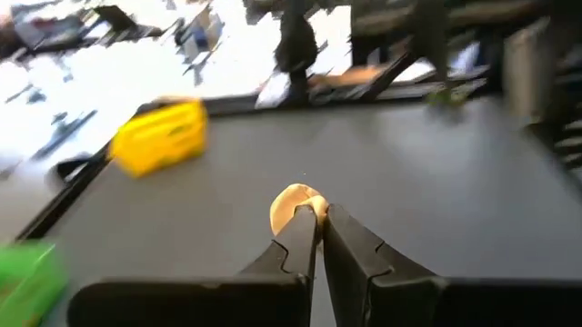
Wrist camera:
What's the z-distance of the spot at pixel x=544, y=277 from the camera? 288mm
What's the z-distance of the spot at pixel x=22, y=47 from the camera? 2558mm
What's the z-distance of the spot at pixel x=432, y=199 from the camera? 385mm
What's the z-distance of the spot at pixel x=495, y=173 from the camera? 405mm
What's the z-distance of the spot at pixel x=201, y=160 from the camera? 533mm
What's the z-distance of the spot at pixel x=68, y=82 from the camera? 3020mm
